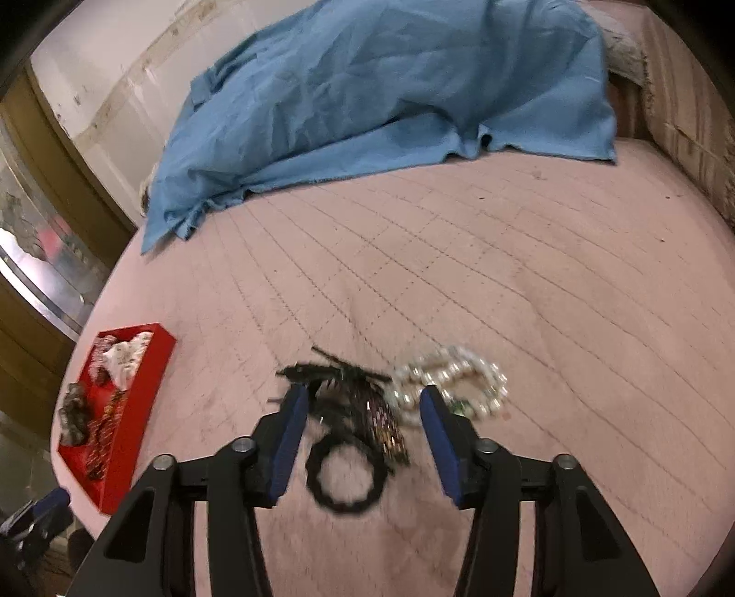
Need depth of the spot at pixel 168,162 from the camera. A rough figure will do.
49 cm
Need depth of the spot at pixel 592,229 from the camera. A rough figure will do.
19 cm
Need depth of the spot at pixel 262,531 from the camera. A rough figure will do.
14 cm
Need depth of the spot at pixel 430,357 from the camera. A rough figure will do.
18 cm
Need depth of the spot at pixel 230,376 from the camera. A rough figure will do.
23 cm
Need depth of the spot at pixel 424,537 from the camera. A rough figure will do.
12 cm
